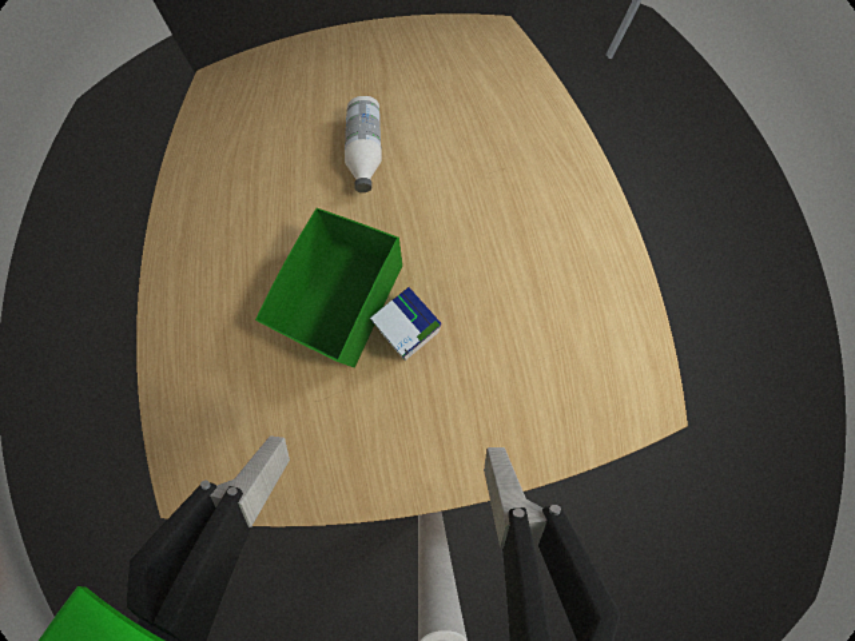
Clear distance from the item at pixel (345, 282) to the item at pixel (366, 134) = 9cm
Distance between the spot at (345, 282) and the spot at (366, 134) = 28cm
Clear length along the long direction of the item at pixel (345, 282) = 18cm
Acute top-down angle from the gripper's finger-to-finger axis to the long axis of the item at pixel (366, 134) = 83°
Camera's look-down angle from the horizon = 78°
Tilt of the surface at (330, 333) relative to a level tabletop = 0°
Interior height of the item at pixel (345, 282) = 11cm
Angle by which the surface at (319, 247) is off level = 89°
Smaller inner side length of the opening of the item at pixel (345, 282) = 13cm
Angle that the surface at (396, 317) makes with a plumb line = 90°
